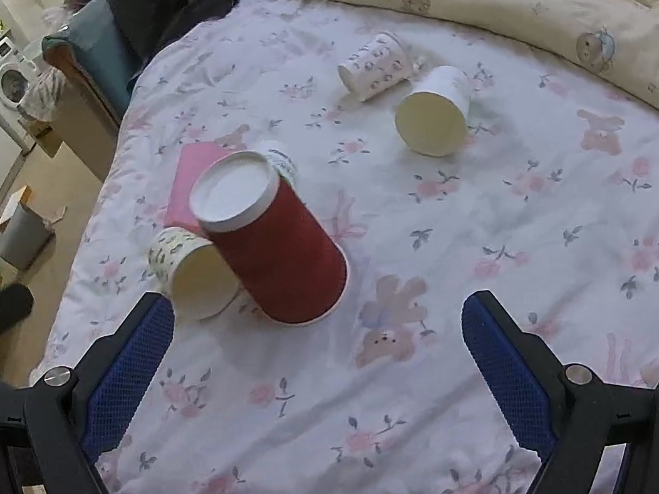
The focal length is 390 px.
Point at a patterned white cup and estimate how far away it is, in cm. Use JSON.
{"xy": [374, 66], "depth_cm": 42.9}
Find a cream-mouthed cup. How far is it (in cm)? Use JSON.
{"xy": [433, 114], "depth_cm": 33.7}
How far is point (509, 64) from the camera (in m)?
0.394
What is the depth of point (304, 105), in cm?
50.0
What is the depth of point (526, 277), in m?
0.250
